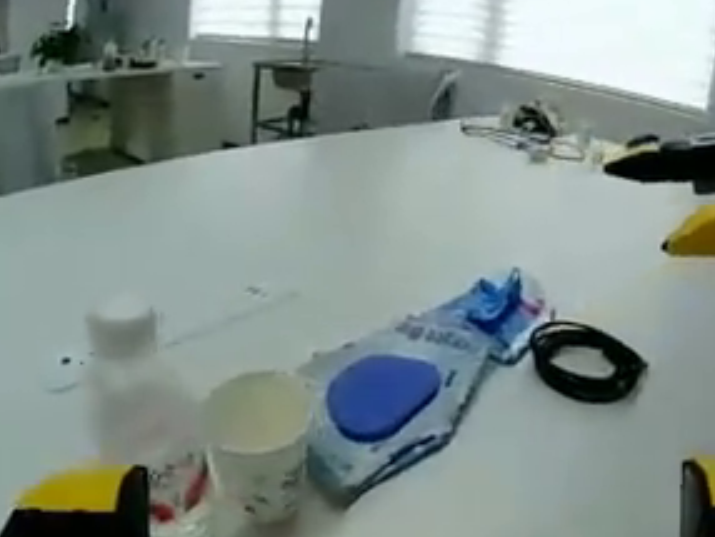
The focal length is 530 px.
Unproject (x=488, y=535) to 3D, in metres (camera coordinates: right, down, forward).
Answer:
(0.083, 0.181, 0.313)

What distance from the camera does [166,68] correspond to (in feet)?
10.031

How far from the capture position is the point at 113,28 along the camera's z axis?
204.17 inches

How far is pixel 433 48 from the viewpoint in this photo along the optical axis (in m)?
2.720

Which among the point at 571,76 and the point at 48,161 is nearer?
the point at 48,161

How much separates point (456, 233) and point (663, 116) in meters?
1.770

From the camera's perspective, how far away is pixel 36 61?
2930 millimetres

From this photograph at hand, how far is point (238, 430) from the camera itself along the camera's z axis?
313 millimetres

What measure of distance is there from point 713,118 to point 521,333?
1.982 metres

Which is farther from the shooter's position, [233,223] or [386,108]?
[386,108]

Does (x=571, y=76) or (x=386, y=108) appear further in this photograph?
(x=571, y=76)

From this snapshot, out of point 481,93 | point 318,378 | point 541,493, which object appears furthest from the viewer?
point 481,93

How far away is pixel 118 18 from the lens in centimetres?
510.6

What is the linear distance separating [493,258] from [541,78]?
1.951 meters

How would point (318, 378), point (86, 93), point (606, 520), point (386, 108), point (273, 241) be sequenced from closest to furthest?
point (606, 520) < point (318, 378) < point (273, 241) < point (386, 108) < point (86, 93)

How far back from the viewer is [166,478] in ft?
0.754

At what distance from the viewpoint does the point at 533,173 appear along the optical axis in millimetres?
1202

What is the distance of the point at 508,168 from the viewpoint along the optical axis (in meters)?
1.219

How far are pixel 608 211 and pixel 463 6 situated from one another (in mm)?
2003

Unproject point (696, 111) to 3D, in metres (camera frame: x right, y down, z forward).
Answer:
(1.456, -0.675, 1.867)

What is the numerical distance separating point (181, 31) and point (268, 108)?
1.784m

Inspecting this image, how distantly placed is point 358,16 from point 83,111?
353.7 cm

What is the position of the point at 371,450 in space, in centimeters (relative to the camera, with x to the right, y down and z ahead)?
(0.8, 13.5, 37.6)
